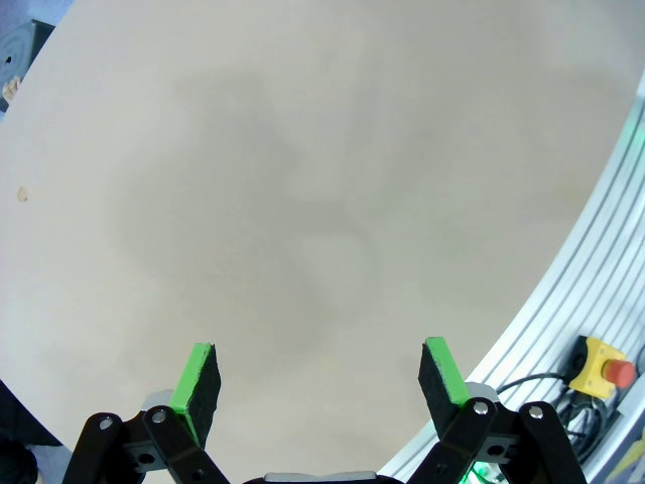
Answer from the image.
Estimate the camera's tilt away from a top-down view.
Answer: 5°
